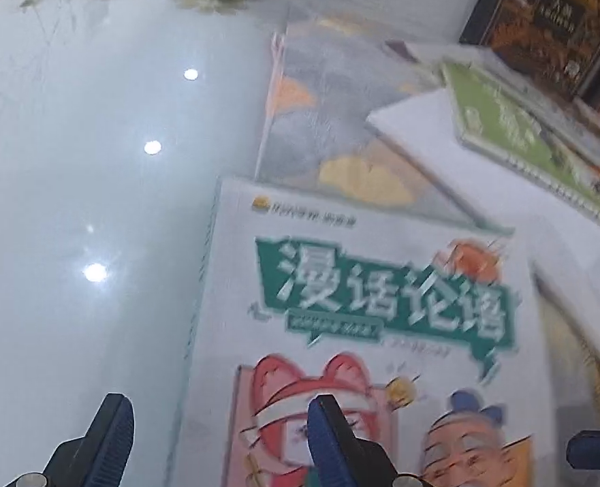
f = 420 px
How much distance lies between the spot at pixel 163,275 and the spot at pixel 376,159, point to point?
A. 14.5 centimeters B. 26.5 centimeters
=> A. 14.5 centimeters
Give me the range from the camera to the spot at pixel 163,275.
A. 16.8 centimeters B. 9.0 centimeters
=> A. 16.8 centimeters
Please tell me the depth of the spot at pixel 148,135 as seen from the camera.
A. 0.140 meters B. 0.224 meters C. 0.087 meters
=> B. 0.224 meters
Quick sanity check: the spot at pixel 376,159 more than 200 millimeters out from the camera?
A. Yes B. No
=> A. Yes
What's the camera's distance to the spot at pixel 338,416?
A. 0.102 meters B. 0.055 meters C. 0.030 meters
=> A. 0.102 meters
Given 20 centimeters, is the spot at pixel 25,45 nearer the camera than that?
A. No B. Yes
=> A. No
